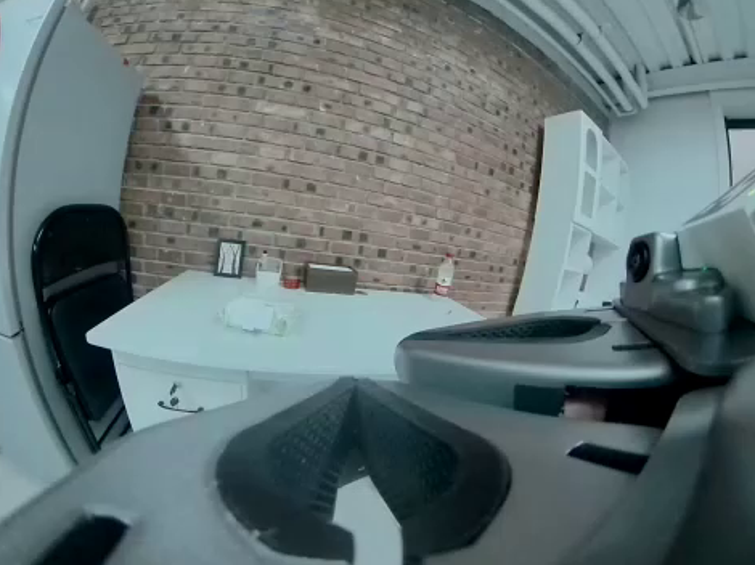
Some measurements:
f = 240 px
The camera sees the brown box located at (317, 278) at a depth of 36.0 in.
